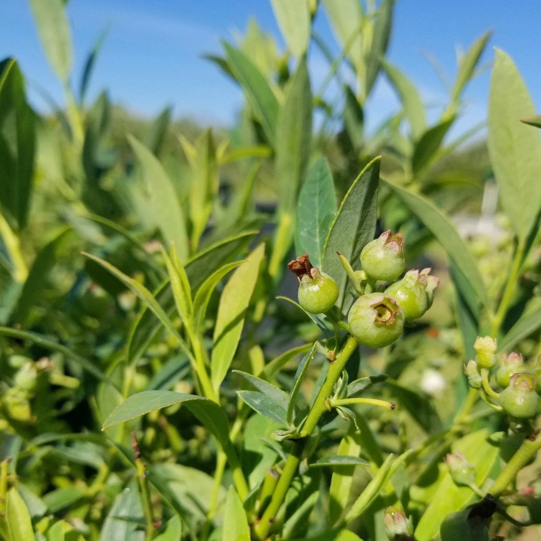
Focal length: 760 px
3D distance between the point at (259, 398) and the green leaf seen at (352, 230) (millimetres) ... 38
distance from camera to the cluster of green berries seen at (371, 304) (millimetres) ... 127
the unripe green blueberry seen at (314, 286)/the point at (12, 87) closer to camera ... unripe green blueberry seen at (314, 286)
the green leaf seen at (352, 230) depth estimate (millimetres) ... 139
